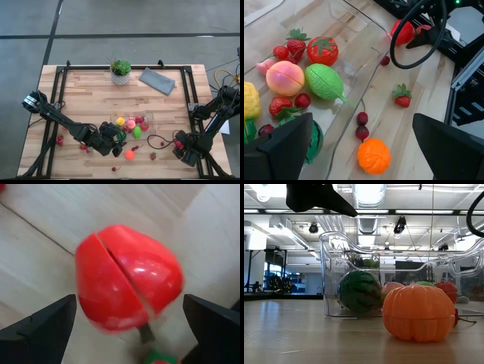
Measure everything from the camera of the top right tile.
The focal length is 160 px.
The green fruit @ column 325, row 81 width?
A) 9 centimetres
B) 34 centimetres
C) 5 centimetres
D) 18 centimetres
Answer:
C) 5 centimetres
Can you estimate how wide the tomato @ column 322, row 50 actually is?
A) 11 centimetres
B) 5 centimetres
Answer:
B) 5 centimetres
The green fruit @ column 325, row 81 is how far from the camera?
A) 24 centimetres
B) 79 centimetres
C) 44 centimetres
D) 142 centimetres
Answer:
A) 24 centimetres
